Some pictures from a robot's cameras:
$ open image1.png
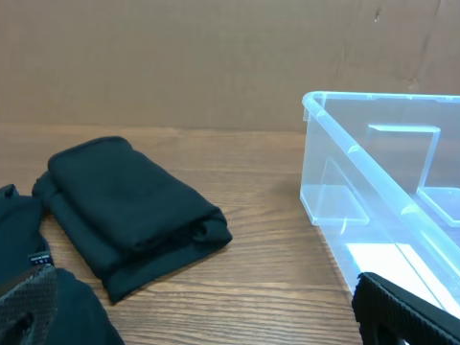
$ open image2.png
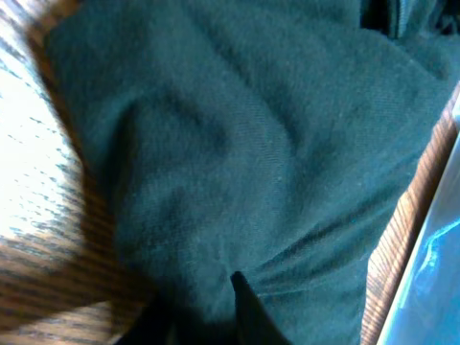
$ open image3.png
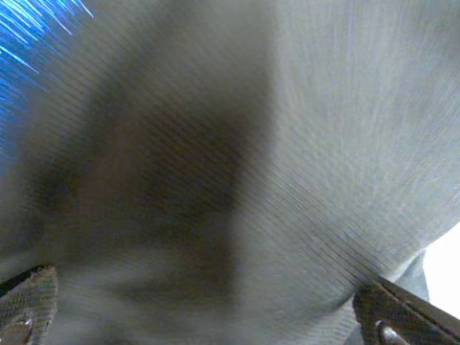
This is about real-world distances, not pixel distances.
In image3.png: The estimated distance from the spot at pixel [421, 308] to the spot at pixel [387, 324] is 0.014 meters.
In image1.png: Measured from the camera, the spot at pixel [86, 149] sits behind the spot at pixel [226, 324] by 0.135 meters.
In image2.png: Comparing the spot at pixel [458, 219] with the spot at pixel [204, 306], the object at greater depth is the spot at pixel [458, 219].
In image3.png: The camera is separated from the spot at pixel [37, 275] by 0.082 meters.
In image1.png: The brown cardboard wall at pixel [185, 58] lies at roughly 0.550 meters from the camera.
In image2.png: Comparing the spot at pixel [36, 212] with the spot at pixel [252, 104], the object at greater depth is the spot at pixel [252, 104].
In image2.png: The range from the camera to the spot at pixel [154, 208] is 0.070 meters.
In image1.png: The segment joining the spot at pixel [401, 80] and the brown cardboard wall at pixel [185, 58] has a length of 0.401 meters.
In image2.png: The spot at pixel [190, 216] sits 0.073 meters from the camera.
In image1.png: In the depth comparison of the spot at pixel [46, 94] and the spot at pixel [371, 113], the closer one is the spot at pixel [371, 113].
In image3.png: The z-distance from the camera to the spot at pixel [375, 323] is 0.087 meters.
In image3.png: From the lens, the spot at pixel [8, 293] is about 0.070 meters away.
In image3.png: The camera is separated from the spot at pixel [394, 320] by 0.080 meters.
